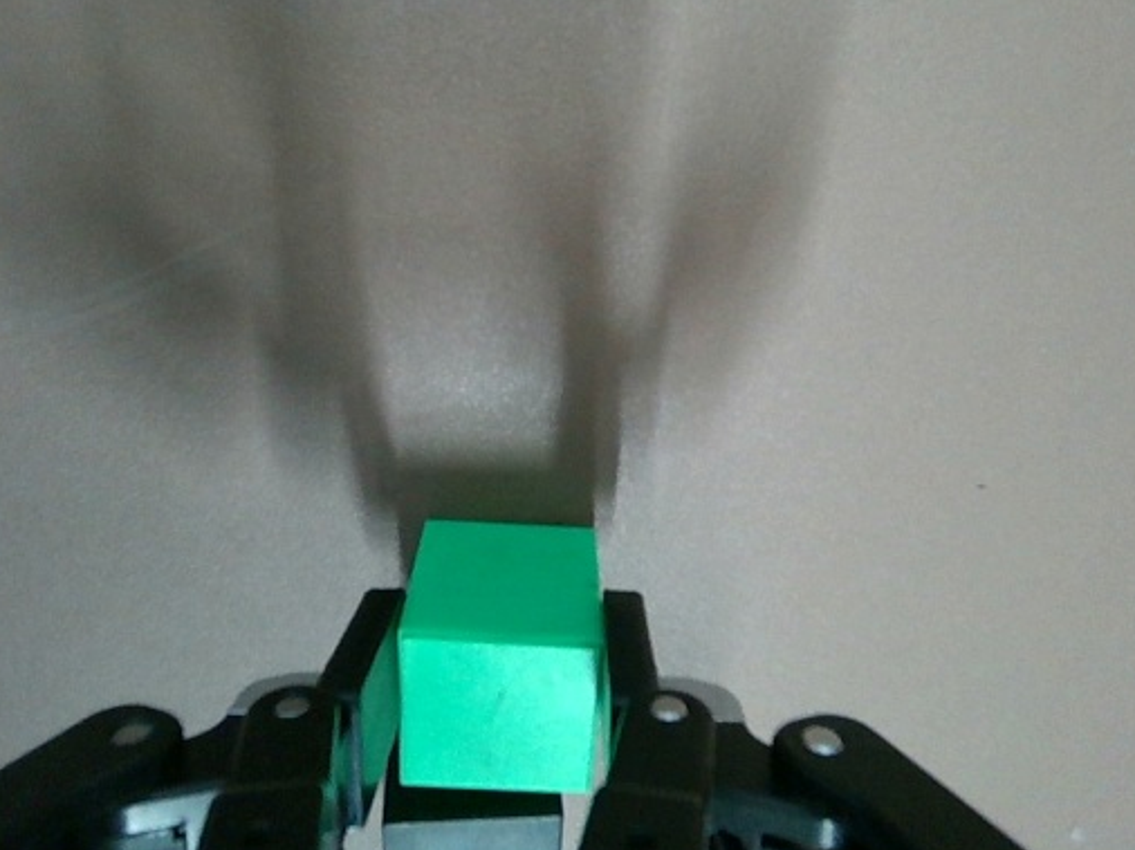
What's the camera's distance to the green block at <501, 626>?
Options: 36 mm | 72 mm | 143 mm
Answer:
143 mm
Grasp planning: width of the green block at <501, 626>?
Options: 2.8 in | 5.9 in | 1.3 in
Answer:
1.3 in
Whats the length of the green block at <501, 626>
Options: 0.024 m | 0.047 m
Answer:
0.047 m
